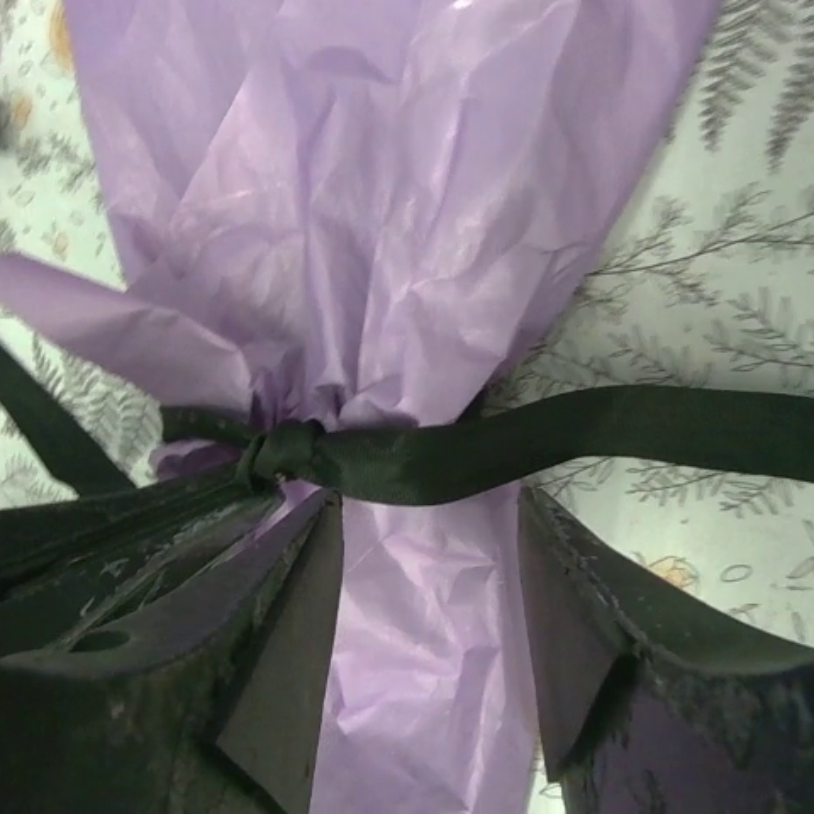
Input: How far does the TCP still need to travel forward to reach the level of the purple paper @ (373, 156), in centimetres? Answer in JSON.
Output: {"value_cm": 10.6}
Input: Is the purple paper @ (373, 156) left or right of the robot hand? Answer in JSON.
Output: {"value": "left"}
